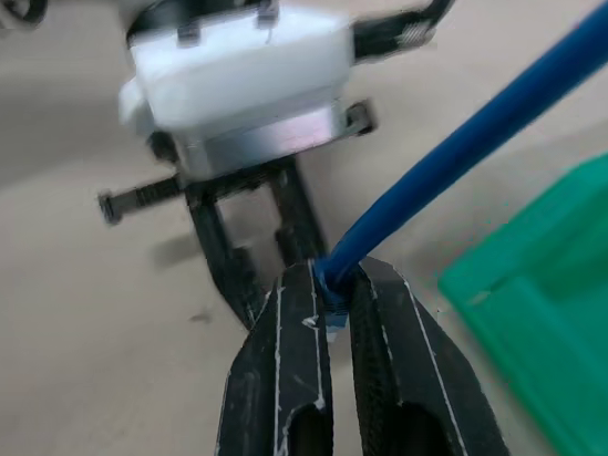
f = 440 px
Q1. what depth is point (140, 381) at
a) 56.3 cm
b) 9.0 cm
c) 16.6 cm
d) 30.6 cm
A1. c

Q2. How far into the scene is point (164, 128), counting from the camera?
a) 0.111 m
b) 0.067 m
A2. a

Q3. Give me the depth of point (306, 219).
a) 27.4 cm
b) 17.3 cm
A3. b

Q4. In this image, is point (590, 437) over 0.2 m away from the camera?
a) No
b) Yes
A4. a

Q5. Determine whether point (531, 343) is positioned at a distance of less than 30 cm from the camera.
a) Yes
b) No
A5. a

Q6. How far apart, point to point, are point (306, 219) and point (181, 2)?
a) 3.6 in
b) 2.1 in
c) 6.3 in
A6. a

